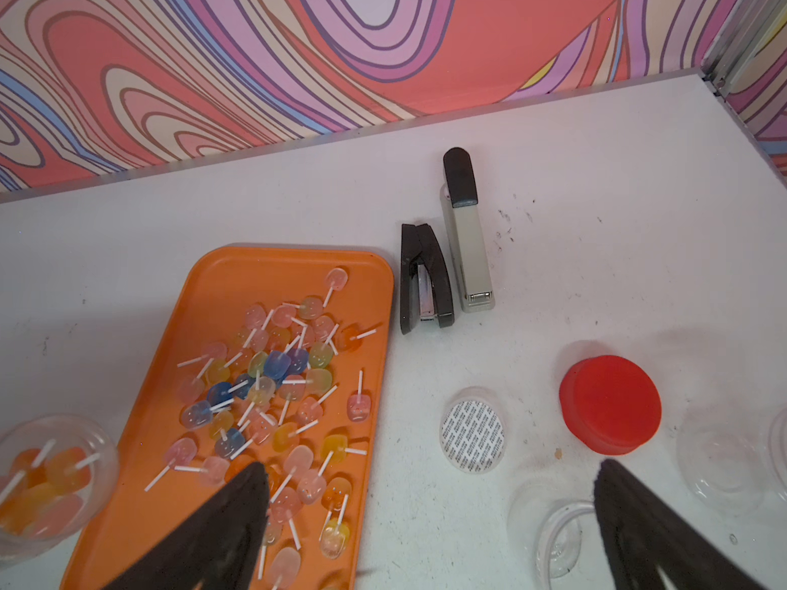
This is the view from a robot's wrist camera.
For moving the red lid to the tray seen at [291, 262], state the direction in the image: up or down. up
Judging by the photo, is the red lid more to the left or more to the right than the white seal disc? right
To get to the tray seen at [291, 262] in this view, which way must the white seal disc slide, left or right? left
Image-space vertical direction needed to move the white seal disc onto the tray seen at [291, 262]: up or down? up
